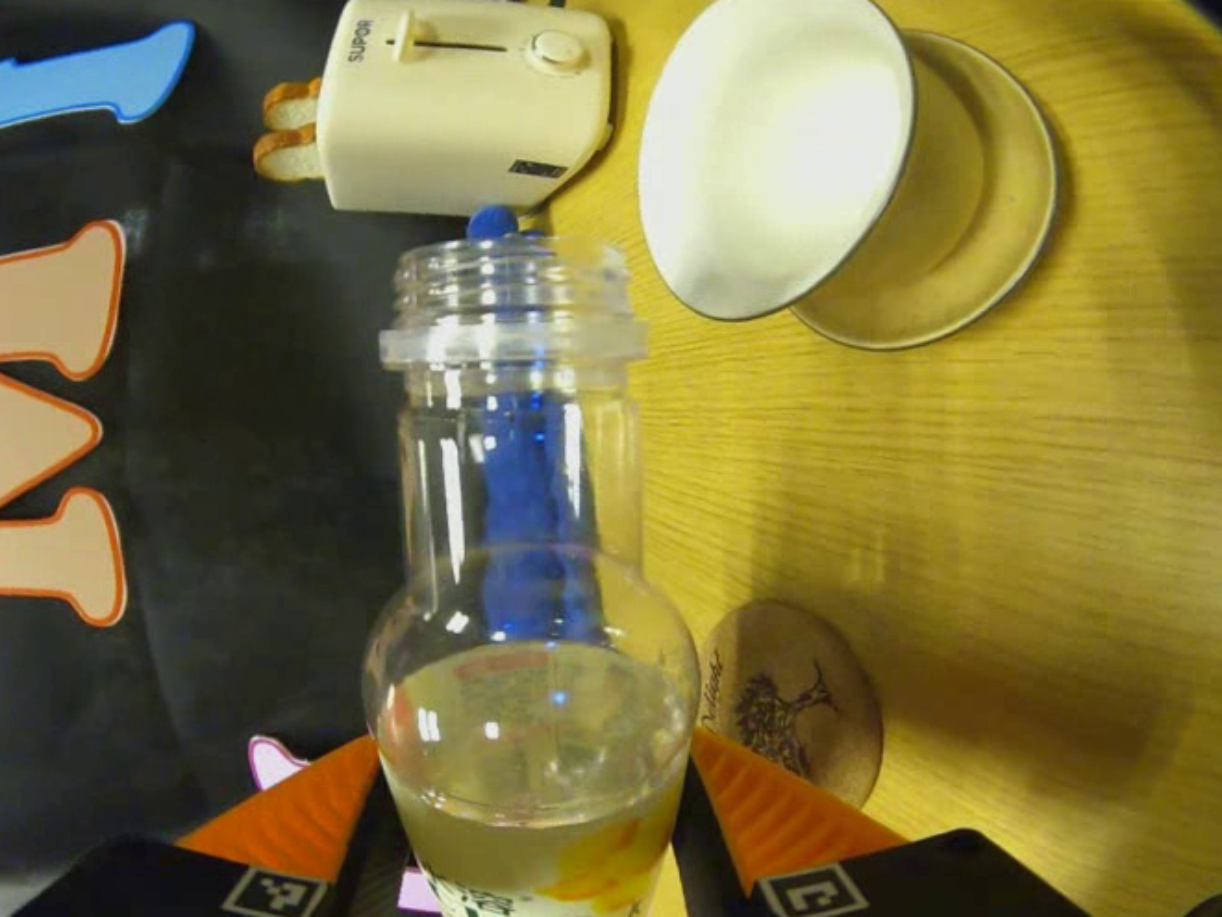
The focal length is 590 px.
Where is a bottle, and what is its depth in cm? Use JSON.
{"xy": [532, 667], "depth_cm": 8.3}
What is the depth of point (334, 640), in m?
0.491
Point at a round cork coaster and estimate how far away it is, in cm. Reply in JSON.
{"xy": [787, 691], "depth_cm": 17.2}
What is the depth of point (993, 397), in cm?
10.4
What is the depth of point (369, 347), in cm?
48.2
